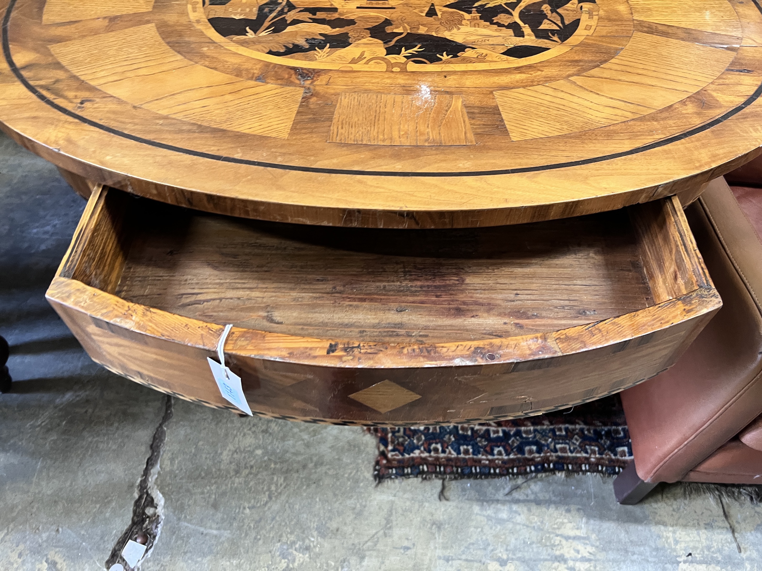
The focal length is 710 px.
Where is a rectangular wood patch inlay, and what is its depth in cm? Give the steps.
Location: (402, 119)
Edges: (333, 118), (467, 121)
Span in pixels = sqrt((467 - 333)^2 + (121 - 118)^2) = 134 px
True span: about 15.4 cm
Depth = focal length * true span / span in pixels = 710 * 15.4 / 134 = 81.6 cm
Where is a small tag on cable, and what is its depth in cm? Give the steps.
Location: (228, 377)
Edges: (225, 326), (249, 416)
Span in pixels = sqrt((249 - 225)^2 + (416 - 326)^2) = 93 px
True span: about 9.1 cm
Depth = focal length * true span / span in pixels = 710 * 9.1 / 93 = 69.5 cm
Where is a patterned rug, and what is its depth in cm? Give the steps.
Location: (510, 445)
Edges: (379, 456), (628, 435)
Span in pixels = sqrt((628 - 379)^2 + (456 - 435)^2) = 250 px
True span: about 42.2 cm
Depth = focal length * true span / span in pixels = 710 * 42.2 / 250 = 119.8 cm
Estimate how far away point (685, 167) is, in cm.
75.8
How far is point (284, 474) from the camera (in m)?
1.16
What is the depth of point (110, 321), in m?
0.67
